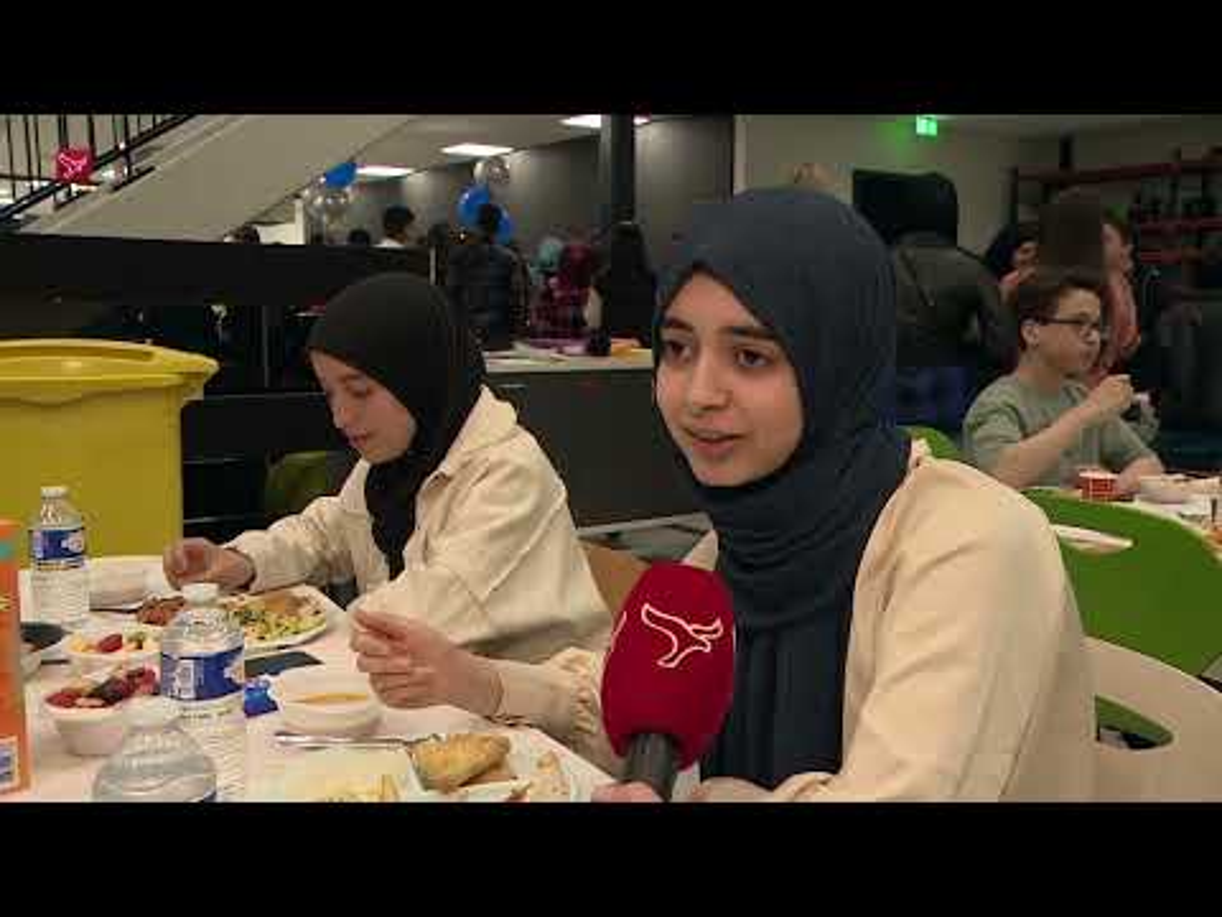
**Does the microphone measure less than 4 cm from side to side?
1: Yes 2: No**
2

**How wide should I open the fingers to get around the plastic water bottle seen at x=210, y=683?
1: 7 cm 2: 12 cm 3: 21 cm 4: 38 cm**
1

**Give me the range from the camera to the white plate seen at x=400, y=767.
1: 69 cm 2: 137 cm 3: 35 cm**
2

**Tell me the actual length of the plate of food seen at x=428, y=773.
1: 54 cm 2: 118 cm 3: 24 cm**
3

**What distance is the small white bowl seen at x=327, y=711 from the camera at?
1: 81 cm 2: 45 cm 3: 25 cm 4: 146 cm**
4

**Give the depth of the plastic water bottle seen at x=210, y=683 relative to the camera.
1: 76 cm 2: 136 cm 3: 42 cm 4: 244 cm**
2

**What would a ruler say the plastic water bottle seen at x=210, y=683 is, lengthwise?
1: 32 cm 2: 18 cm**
2

